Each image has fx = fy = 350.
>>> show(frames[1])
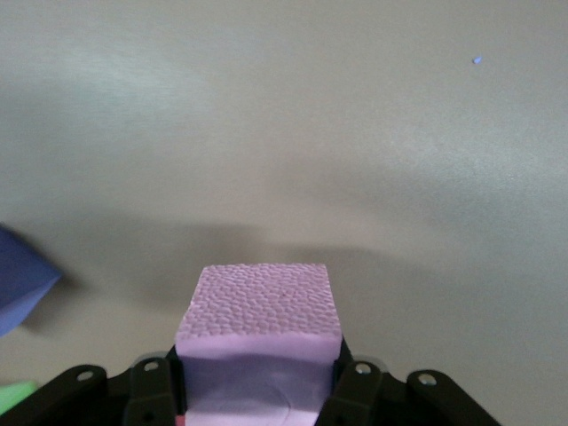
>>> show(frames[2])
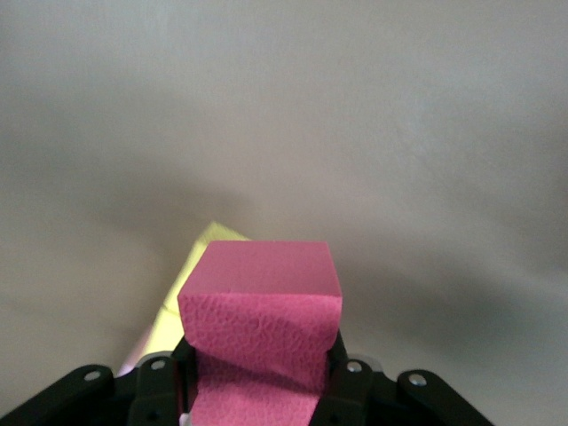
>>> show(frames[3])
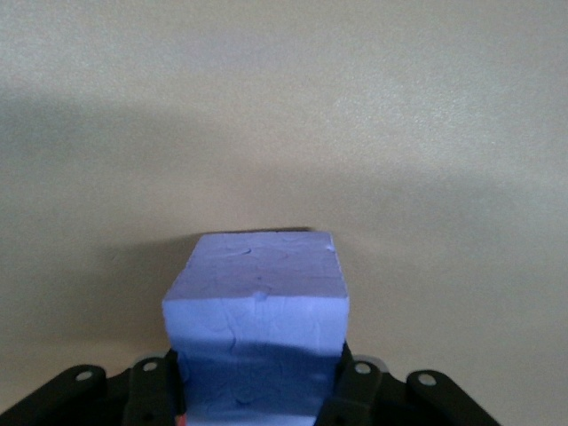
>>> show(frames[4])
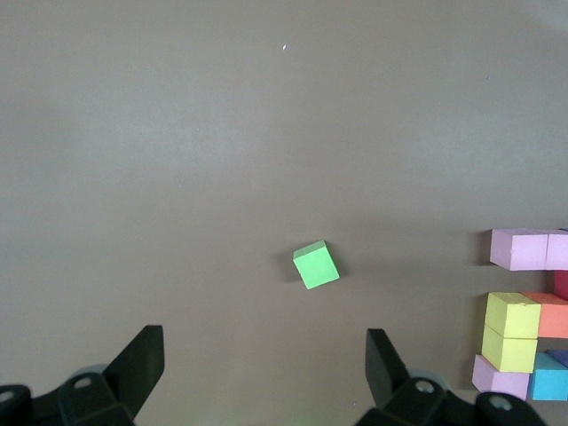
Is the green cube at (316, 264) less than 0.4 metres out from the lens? No
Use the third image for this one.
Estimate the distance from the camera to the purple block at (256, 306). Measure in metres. Roughly 0.11 metres
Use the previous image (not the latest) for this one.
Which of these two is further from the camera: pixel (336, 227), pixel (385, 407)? Pixel (336, 227)
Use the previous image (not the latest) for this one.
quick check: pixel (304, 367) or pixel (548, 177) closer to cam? Pixel (304, 367)
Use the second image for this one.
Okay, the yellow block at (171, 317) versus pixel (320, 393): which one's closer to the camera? Pixel (320, 393)
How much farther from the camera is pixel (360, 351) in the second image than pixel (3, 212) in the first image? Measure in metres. 0.10 metres
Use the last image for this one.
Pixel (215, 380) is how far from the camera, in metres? Roughly 0.68 metres
